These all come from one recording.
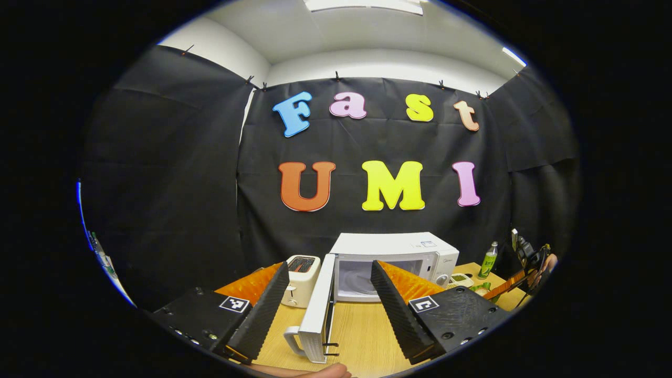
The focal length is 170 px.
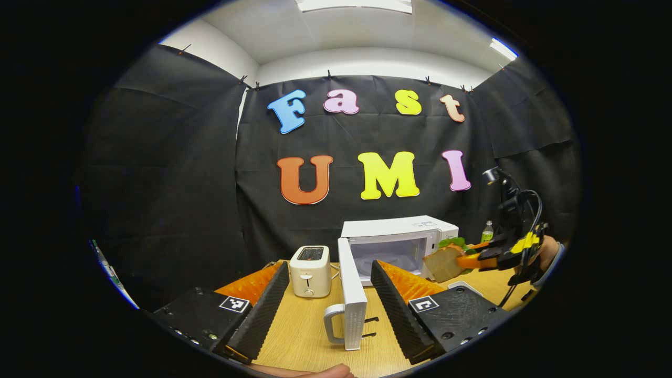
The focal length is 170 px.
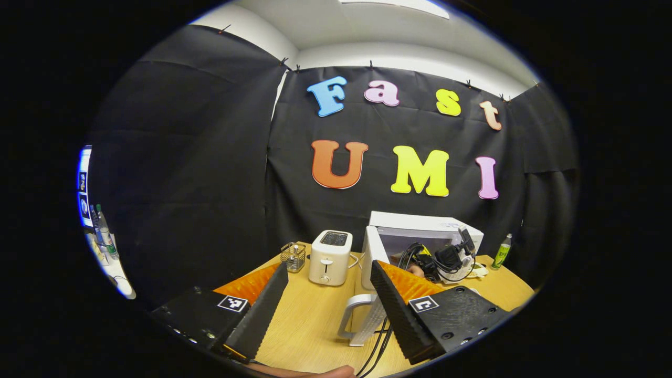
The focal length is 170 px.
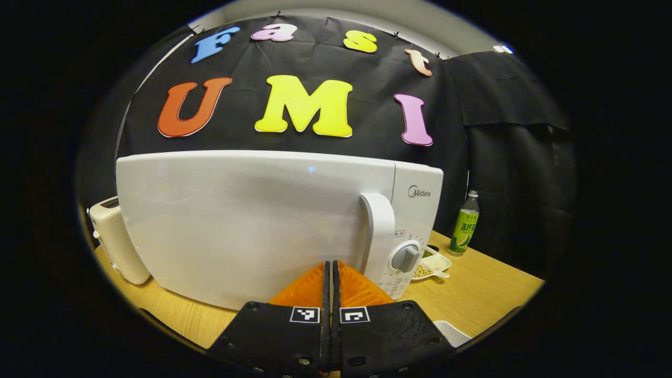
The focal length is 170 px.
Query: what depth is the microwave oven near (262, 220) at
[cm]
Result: 12.2 centimetres.
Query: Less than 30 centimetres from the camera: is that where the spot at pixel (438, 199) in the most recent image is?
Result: Yes.
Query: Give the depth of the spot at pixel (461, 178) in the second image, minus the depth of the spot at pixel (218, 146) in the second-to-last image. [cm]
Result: 23.2 centimetres.
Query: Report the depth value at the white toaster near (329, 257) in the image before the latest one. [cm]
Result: 43.1 centimetres.
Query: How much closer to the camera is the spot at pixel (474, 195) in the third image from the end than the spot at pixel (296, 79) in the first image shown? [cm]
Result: 13.6 centimetres.
